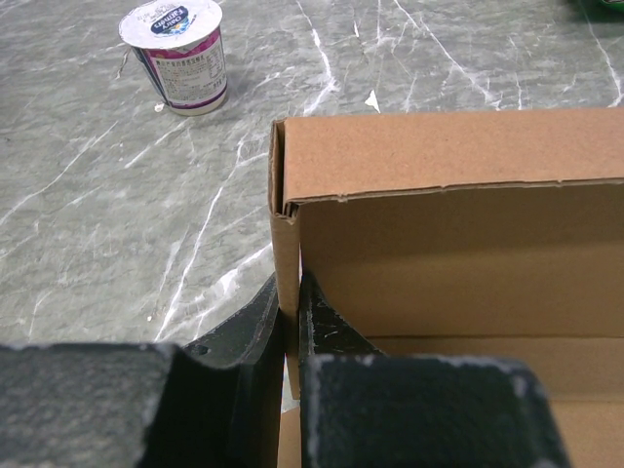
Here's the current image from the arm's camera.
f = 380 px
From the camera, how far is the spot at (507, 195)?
Approximately 4.5 inches.

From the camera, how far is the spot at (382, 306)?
Approximately 6.5 inches.

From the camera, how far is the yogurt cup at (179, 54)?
Approximately 10.1 inches.

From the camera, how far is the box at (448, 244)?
Approximately 5.2 inches.

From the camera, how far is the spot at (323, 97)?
Approximately 12.4 inches.

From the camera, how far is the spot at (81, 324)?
Approximately 8.4 inches.

